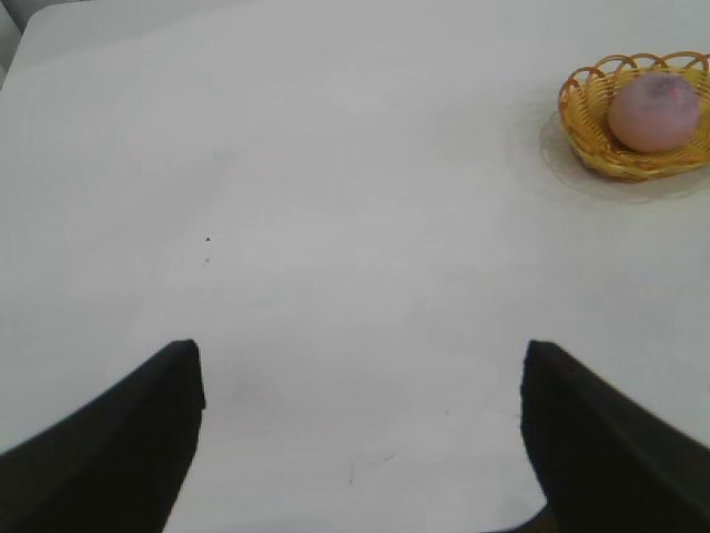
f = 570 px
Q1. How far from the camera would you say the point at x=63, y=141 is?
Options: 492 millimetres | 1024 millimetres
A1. 492 millimetres

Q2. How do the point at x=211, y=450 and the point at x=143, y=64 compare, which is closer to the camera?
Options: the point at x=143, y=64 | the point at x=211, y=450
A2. the point at x=211, y=450

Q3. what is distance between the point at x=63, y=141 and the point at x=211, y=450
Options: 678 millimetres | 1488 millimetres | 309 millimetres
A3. 309 millimetres

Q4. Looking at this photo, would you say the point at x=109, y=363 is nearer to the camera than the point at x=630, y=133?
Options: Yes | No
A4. Yes

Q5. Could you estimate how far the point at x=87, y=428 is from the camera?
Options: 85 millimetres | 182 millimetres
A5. 85 millimetres

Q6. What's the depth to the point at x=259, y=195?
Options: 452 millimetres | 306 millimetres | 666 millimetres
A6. 452 millimetres

